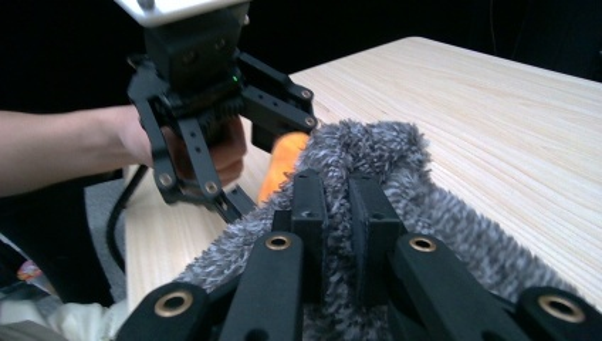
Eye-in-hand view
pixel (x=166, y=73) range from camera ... 6 in
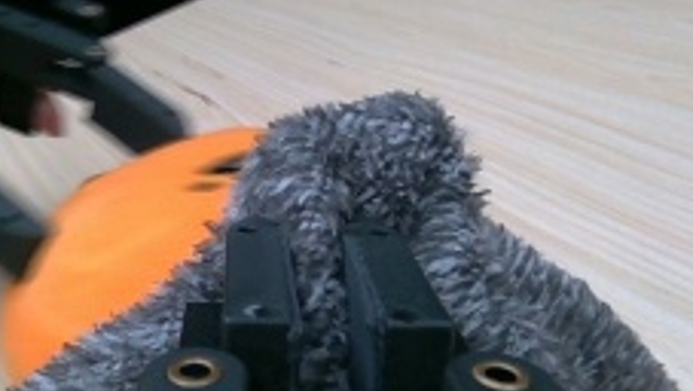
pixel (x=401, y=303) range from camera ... 3 in
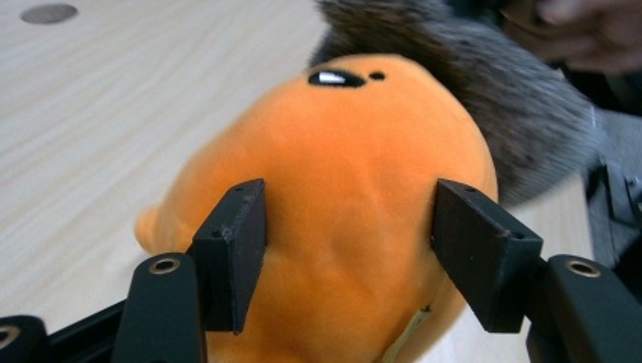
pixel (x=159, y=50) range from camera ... 12 in
